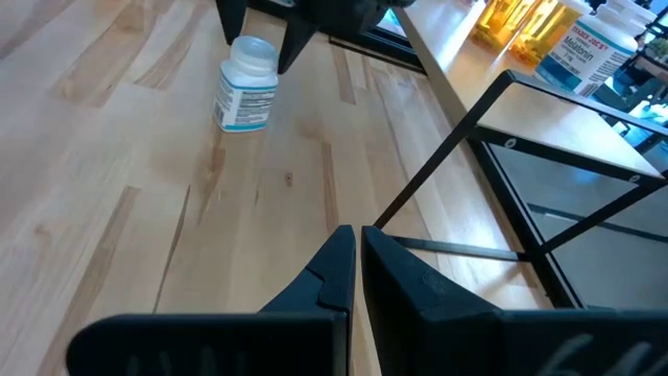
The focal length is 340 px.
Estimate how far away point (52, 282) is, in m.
0.20
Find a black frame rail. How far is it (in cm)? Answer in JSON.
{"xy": [470, 131], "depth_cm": 20.9}
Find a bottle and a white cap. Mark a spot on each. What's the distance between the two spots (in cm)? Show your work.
Bottle: at (248, 78), depth ≈ 30.0 cm
White cap: at (254, 51), depth ≈ 29.3 cm
Offset across the image ≈ 2.2 cm
Depth offset = 30.0 - 29.3 = 0.7 cm
Straight-line distance = sqrt(offset across the image^2 + depth offset^2) = sqrt(2.2^2 + 0.7^2) = 2.3 cm
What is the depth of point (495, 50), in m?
0.34
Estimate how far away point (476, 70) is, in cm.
27.8
